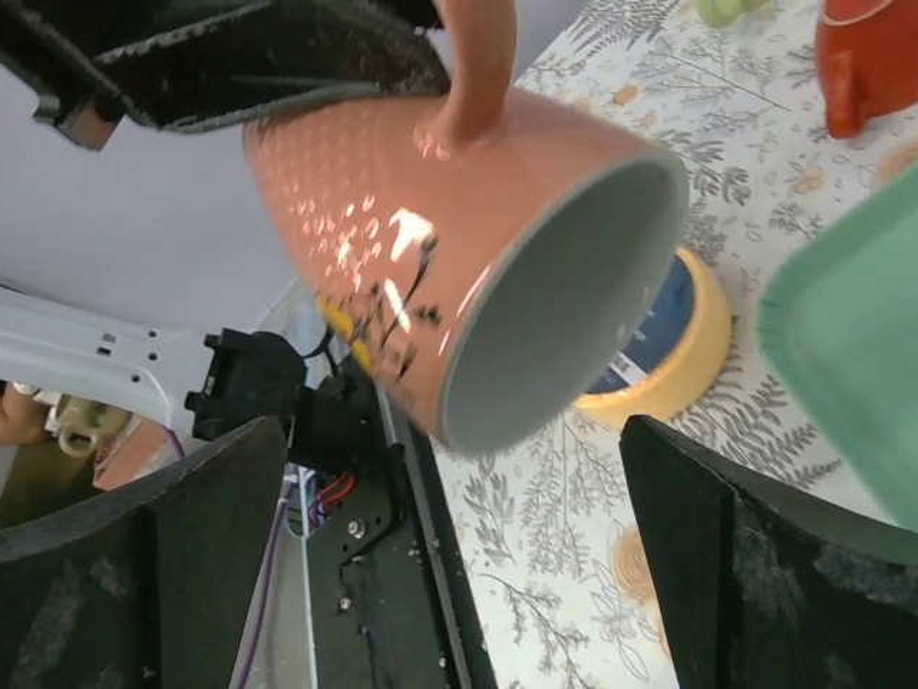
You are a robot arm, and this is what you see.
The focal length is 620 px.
After a horizontal flip (left swapped with right), which half of the image would the part of the green tray at pixel (904, 305) be in, right or left? Answer: left
To centre the green tray at pixel (904, 305) in a zoomed-in view, which direction should the image itself be dragged, right or left? Answer: left
